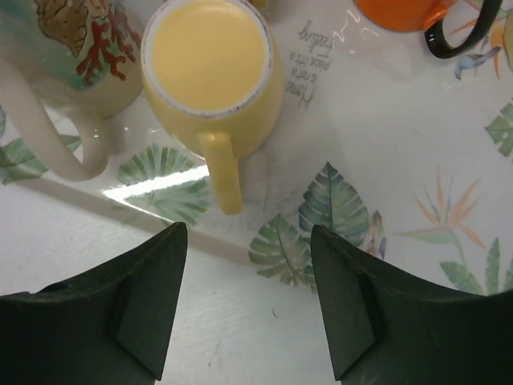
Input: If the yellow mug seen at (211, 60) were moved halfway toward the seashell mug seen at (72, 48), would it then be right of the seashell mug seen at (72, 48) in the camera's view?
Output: yes
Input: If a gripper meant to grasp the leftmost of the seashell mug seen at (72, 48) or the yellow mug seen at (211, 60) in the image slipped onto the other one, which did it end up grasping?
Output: the yellow mug
